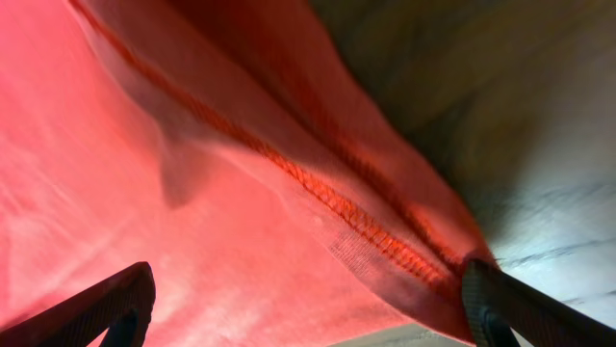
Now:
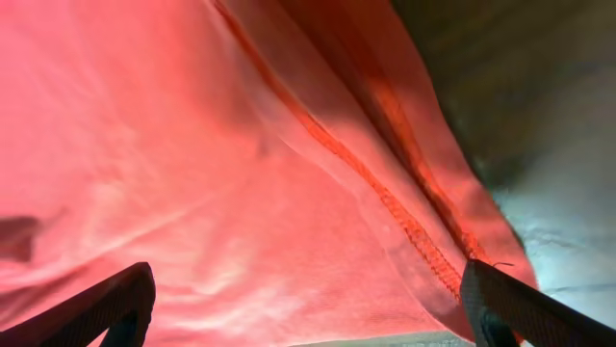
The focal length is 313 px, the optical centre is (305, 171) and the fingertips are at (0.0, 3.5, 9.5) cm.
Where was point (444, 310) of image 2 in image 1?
[411, 302]
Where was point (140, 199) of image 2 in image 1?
[61, 229]
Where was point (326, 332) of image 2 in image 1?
[288, 344]
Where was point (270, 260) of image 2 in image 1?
[210, 275]
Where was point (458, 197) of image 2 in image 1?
[389, 166]
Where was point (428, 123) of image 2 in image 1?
[331, 79]
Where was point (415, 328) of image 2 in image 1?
[379, 325]
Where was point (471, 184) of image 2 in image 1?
[400, 149]
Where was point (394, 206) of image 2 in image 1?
[318, 189]
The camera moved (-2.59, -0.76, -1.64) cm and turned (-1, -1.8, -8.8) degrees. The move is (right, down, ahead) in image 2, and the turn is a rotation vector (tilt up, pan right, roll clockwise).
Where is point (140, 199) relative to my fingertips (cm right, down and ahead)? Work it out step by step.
In image 1: (61, 229)
Lens distortion: small
With the camera's turn undone = (61, 229) rotated by (1, 1.8, 8.8) degrees = (72, 186)
Disparity in x = 72 − 140 = -68 px
Pixels from centre = 72 − 305 = -233 px
Depth = (focal length × move right − pixels from centre × move ahead) ÷ disparity = (313 × (-2.59) − (-233) × (-1.64)) ÷ (-68) = (-810.67 − 382.12) ÷ (-68) = -1192.79 ÷ (-68) = 17.5 cm
Right of the camera = (x − centre x) × depth ÷ focal length = (140 − 305) × 17.5 ÷ 313 = -9.2 cm
Down from the camera = (y − centre y) × depth ÷ focal length = (199 − 171) × 17.5 ÷ 313 = 1.6 cm
From the fingertips = (right, down, depth) − fingertips = (-9.2, 1.6, 17.5) − (0.0, 3.5, 9.5) = (-9.2, -1.9, 8.0) cm
Between the fingers? no
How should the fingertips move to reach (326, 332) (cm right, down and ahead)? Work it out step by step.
In image 1: (288, 344)
Lens distortion: small
With the camera's turn undone = (288, 344) rotated by (1, 1.8, 8.8) degrees = (272, 333)
Disparity in x = 272 − 326 = -54 px
Pixels from centre = 272 − 305 = -33 px
Depth = (focal length × move right − pixels from centre × move ahead) ÷ disparity = (313 × (-2.59) − (-33) × (-1.64)) ÷ (-54) = (-810.67 − 54.12) ÷ (-54) = -864.79 ÷ (-54) = 16.0 cm
Right of the camera = (x − centre x) × depth ÷ focal length = (326 − 305) × 16.0 ÷ 313 = 1.1 cm
Down from the camera = (y − centre y) × depth ÷ focal length = (332 − 171) × 16.0 ÷ 313 = 8.2 cm
From the fingertips = (right, down, depth) − fingertips = (1.1, 8.2, 16.0) − (0.0, 3.5, 9.5) = (1.1, 4.7, 6.5) cm
Between the fingers? no
